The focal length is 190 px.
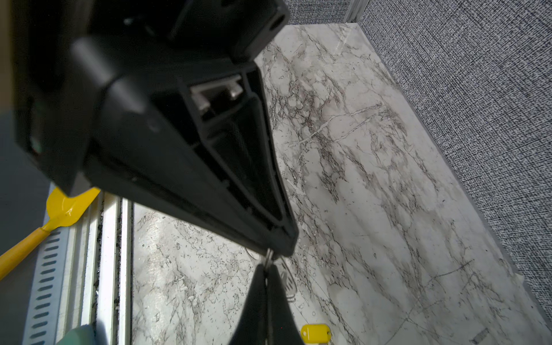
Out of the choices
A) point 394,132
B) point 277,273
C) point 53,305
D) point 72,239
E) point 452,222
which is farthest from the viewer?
point 394,132

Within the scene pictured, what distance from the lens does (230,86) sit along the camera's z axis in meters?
0.08

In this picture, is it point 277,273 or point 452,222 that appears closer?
point 277,273

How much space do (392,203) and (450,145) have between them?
0.25 metres

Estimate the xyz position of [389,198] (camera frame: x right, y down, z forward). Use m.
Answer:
(0.267, 0.067, 0.422)

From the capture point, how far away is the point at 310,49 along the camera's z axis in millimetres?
591

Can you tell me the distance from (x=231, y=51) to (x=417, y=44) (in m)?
0.69

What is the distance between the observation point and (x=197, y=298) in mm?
309

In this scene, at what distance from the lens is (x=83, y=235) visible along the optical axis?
1.060ft

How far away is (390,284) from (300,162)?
27.1 cm

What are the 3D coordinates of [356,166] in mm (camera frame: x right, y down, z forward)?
(203, 3, 443)

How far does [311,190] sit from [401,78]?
466mm

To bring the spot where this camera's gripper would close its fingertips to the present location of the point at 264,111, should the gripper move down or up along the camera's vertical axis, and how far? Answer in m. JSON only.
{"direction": "up", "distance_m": 0.073}

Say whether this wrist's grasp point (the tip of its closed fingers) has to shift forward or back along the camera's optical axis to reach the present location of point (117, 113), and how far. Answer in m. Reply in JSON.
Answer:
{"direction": "back", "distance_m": 0.050}

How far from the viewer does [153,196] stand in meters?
0.07

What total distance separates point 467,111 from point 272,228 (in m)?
0.62

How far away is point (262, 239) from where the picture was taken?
0.253ft

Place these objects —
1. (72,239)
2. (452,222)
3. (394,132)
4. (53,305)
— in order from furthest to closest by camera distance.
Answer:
(394,132), (452,222), (72,239), (53,305)

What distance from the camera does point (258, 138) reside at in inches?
3.48

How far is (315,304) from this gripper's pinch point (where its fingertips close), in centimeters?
29.8

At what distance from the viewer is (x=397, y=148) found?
0.48 metres

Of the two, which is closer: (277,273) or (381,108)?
(277,273)

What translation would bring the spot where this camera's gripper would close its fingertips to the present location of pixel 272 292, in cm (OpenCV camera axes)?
(0.3, -0.5, -2.1)

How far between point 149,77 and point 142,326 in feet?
1.24

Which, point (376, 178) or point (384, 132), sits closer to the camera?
point (376, 178)

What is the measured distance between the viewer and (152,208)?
0.07 meters

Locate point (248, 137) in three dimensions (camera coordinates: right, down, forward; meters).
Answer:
(-0.009, -0.012, 0.092)
